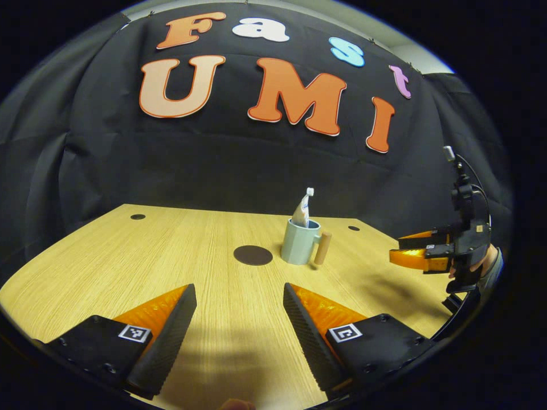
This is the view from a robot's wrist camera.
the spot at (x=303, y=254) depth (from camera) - 370 millimetres
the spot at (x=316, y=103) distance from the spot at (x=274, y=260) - 601 millimetres
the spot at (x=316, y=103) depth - 555 millimetres
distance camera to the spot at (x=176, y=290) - 109 millimetres
